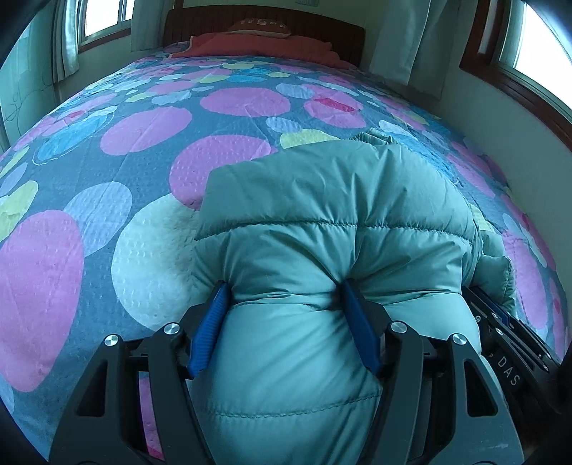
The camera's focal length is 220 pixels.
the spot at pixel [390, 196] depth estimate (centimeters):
10.9
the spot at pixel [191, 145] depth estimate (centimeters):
21.1
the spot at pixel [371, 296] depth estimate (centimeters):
10.8
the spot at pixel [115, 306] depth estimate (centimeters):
10.1
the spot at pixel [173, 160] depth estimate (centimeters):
19.2
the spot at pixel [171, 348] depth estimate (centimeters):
6.0
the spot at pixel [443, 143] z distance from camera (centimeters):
41.4
